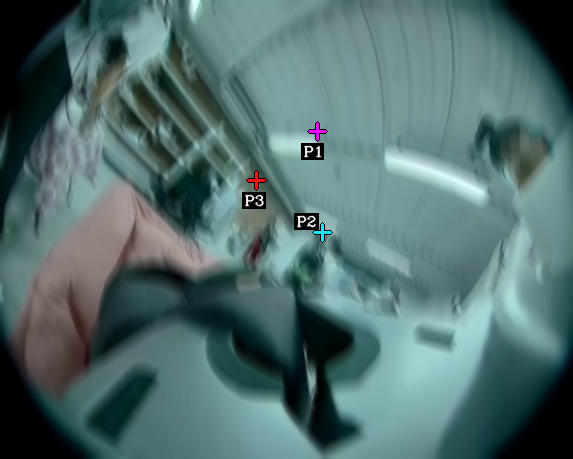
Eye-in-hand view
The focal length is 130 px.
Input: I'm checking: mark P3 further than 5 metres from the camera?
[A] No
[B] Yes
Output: A
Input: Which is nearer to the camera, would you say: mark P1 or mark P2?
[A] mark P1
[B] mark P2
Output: A
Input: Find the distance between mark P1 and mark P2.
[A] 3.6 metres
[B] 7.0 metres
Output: A
